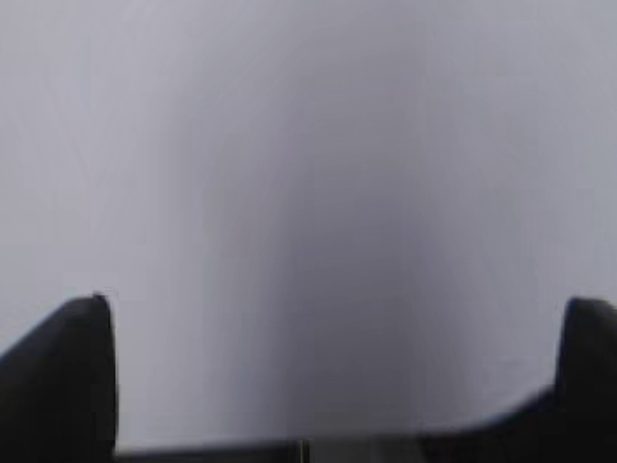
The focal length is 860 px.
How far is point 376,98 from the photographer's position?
0.889ft

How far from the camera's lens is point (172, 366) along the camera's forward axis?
286mm

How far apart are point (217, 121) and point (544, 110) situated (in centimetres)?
10.5

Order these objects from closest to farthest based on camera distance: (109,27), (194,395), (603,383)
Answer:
1. (603,383)
2. (109,27)
3. (194,395)

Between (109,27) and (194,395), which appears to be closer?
(109,27)

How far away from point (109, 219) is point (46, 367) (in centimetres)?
18.0

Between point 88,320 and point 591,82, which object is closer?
point 88,320

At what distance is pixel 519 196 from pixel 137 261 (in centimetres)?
12.5

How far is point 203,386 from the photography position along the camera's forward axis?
0.29 m

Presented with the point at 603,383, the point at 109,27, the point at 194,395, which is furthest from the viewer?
the point at 194,395

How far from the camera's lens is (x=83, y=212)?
0.898ft

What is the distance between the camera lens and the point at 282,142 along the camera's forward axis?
27.2cm

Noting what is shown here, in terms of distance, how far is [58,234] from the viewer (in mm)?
275

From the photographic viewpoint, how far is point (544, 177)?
0.28 m

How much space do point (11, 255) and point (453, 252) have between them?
141 mm

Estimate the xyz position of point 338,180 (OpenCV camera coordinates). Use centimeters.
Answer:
(1.0, -1.6, 27.6)

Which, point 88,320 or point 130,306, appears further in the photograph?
point 130,306

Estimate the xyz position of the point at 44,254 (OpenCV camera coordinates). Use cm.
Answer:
(-8.3, 0.7, 27.6)

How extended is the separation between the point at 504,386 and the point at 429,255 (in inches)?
2.02

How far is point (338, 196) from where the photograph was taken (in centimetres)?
27.7

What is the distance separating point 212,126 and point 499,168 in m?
0.09

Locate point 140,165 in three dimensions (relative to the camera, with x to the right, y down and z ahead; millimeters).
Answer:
(-53, -21, 272)

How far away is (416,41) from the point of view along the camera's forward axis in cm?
26.8
